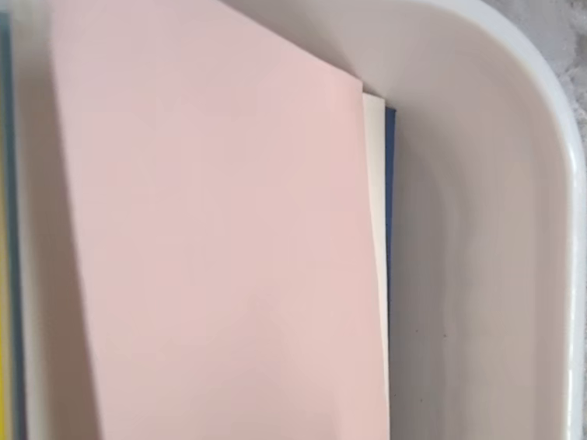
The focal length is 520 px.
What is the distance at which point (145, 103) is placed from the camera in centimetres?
8.7

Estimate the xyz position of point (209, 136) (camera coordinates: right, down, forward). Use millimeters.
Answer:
(-15, -13, 100)

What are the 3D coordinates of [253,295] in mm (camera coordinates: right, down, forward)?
(-8, 15, 106)

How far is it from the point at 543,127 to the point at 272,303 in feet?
0.253

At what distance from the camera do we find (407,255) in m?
0.182

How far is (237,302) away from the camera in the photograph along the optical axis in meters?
0.101

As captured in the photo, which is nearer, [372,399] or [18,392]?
[18,392]

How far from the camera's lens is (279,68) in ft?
0.413

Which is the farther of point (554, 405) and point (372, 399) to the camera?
point (372, 399)

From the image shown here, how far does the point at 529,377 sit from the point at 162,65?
0.364 feet

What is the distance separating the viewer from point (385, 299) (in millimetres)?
165

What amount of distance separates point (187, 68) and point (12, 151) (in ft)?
0.153

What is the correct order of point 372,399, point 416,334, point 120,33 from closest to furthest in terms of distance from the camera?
1. point 120,33
2. point 372,399
3. point 416,334

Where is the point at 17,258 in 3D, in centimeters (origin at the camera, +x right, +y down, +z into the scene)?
(-5.8, 0.9, 11.5)

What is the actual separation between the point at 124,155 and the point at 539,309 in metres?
0.104

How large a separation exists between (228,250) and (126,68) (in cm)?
3.4

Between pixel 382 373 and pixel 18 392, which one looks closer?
pixel 18 392

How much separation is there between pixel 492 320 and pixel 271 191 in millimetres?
76

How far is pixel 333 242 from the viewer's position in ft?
0.458

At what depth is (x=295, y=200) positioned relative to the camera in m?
0.125

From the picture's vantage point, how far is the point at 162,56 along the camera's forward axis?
0.304ft

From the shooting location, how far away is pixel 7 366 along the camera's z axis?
4.57 inches

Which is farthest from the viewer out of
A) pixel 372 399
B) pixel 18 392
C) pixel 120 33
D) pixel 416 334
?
pixel 416 334
